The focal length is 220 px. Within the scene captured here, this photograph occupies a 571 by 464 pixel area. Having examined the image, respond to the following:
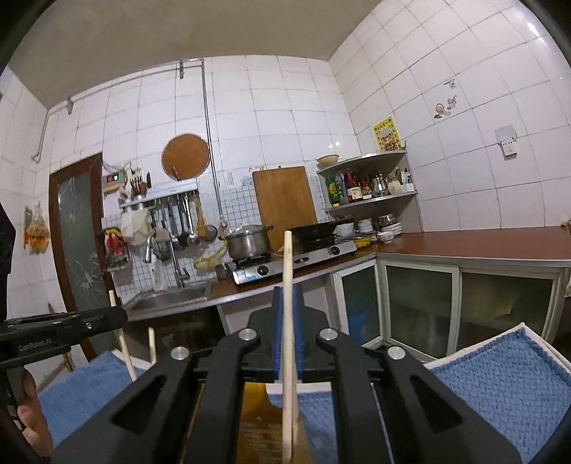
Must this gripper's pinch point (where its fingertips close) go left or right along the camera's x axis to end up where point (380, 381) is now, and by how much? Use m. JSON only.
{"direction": "right", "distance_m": 0.033}

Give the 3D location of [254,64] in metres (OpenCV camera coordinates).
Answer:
(-0.301, -1.623, 1.627)

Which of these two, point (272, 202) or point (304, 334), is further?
point (272, 202)

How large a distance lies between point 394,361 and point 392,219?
69.29 inches

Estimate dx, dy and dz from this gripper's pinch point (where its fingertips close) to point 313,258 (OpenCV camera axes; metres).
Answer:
(0.143, 0.093, 1.038)

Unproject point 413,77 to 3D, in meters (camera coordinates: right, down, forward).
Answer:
(0.937, -1.153, 1.099)

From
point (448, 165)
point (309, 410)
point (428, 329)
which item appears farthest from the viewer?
point (448, 165)

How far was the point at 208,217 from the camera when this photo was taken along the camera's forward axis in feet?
4.82

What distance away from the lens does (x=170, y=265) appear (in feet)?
4.49

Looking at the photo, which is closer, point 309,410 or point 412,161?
point 309,410

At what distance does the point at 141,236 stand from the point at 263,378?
4.832 ft

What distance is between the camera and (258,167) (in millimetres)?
1613

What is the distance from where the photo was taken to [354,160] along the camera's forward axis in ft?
4.88

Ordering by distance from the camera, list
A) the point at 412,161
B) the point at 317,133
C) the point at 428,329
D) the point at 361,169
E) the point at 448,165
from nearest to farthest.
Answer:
the point at 428,329, the point at 448,165, the point at 412,161, the point at 361,169, the point at 317,133

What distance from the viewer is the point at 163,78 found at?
1349mm

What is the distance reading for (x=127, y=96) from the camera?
124.4 centimetres

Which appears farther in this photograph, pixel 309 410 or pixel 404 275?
pixel 404 275

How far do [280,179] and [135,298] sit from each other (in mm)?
1345

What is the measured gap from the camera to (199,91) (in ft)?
4.79

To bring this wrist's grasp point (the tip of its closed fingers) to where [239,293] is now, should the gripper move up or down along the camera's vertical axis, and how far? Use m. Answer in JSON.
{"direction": "down", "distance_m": 0.229}

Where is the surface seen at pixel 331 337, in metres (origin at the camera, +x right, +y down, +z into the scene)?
(0.017, 0.039, 0.076)

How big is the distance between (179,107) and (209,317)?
1.58 metres

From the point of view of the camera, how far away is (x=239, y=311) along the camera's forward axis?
100.4cm

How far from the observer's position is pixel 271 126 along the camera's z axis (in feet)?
5.44

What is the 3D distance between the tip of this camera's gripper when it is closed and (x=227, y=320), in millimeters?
967

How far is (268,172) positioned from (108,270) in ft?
4.47

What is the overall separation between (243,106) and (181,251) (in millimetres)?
1245
